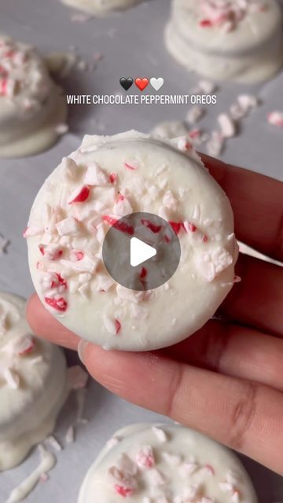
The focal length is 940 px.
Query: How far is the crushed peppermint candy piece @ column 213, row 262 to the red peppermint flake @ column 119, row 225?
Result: 2.4 cm
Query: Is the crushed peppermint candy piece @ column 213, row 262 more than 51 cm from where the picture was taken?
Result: no
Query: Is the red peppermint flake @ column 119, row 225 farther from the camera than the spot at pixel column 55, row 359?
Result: no
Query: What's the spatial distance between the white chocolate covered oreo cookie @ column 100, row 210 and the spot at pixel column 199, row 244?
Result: 2.5 cm
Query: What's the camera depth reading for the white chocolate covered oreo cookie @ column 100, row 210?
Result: 22.3 cm
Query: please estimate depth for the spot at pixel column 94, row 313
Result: 22.5 cm
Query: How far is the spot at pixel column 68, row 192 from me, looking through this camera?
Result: 22.8 cm
